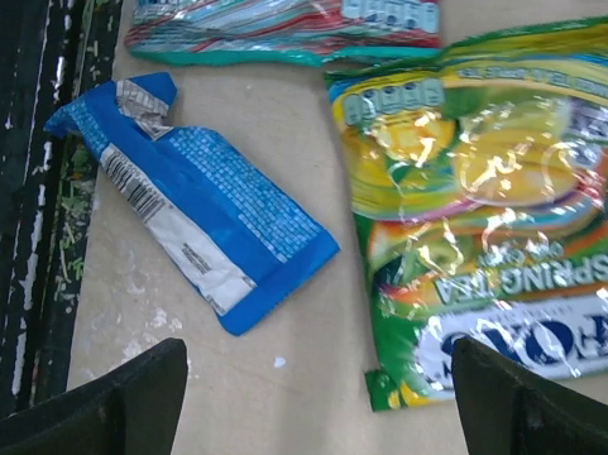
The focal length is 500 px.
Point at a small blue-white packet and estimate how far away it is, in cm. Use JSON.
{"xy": [239, 238], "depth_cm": 21.1}
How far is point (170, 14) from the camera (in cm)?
19.7
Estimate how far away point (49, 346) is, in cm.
23.5
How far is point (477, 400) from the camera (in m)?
0.125
